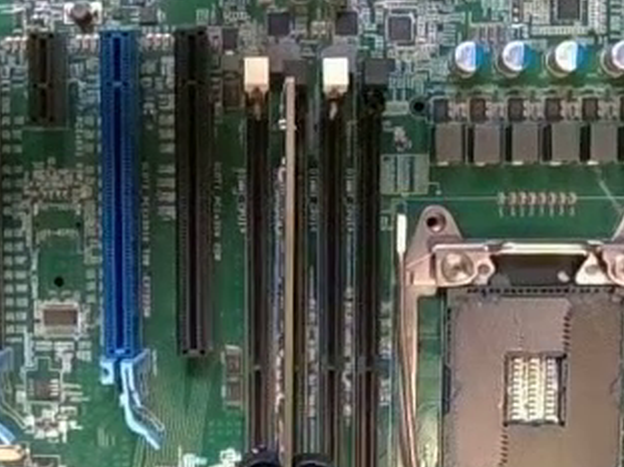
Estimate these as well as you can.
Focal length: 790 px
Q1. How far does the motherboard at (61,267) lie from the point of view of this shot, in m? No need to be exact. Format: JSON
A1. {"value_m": 0.22}

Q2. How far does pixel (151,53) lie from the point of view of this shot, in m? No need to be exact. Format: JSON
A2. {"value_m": 0.22}

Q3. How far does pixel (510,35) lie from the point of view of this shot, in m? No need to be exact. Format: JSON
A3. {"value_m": 0.23}

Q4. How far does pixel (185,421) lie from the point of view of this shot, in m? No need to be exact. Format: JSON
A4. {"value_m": 0.23}

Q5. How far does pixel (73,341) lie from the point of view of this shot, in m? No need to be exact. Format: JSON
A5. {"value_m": 0.22}

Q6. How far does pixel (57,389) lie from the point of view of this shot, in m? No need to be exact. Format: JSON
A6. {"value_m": 0.22}

